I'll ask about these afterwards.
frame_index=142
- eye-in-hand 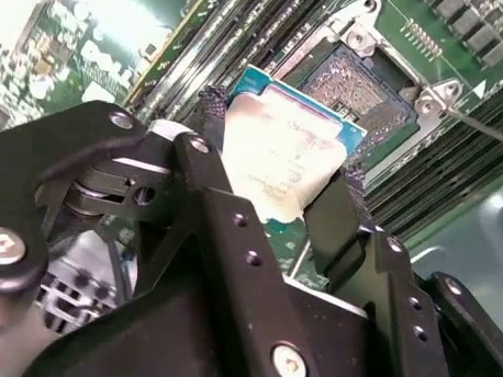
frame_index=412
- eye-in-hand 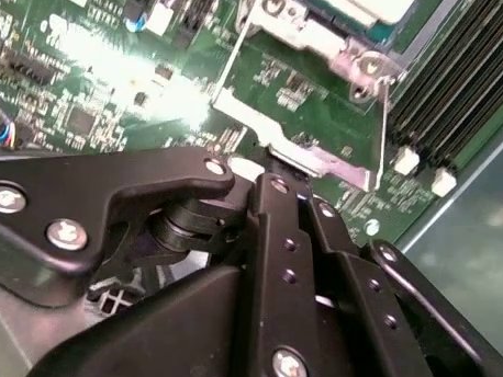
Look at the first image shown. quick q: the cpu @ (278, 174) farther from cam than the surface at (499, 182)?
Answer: No.
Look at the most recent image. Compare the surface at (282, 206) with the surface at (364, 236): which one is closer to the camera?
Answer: The surface at (282, 206).
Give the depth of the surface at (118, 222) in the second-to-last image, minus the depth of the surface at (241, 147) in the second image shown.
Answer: 56 mm.
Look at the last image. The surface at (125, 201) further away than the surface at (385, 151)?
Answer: No.
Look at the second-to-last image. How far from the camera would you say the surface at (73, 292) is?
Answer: 298 mm.
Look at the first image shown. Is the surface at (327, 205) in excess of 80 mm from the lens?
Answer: Yes.
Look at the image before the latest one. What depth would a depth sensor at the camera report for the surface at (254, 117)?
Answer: 137 mm.
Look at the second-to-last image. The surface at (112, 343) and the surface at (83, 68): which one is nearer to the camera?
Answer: The surface at (112, 343).
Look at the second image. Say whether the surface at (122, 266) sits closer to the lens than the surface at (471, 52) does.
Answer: Yes.
